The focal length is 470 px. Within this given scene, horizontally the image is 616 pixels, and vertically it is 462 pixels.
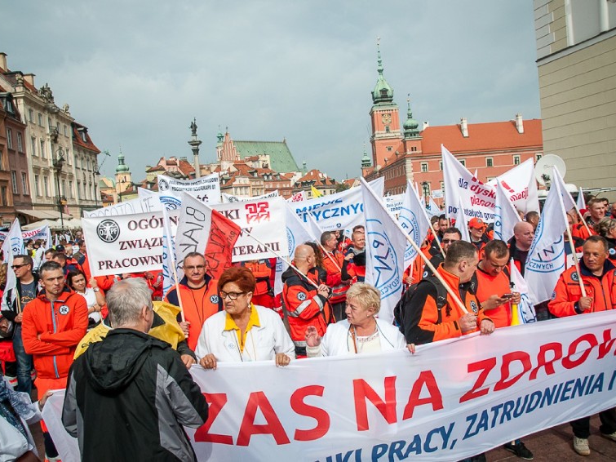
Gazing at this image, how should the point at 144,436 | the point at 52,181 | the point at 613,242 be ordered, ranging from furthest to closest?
1. the point at 52,181
2. the point at 613,242
3. the point at 144,436

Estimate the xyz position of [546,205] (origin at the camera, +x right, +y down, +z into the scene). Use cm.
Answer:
(248, -27, 490)

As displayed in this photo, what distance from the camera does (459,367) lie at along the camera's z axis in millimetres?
3403

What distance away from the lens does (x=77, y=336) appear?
425 centimetres

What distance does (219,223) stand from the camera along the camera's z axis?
4.99 meters

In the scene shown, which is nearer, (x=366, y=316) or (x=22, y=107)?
(x=366, y=316)

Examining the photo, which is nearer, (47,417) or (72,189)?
(47,417)

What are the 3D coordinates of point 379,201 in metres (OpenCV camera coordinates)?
(0.61, -0.25, 4.02)

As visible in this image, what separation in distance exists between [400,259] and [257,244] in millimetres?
2421

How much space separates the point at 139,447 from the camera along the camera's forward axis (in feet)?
7.73

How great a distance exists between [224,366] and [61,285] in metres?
2.05

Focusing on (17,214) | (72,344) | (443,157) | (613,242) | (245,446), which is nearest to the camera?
(245,446)

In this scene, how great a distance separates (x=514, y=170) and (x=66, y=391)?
290 inches

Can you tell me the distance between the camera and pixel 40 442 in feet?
15.7

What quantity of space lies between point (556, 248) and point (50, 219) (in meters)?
52.3

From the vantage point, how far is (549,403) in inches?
144

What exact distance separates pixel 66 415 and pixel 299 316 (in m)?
2.51

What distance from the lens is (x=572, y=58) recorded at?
25702 millimetres

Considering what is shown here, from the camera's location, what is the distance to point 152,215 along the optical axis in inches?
237

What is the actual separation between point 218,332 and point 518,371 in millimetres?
2273

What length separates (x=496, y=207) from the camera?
23.3ft

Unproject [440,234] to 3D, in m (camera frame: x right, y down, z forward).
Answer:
(2.99, 0.08, 10.59)

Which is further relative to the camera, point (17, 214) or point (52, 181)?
point (52, 181)
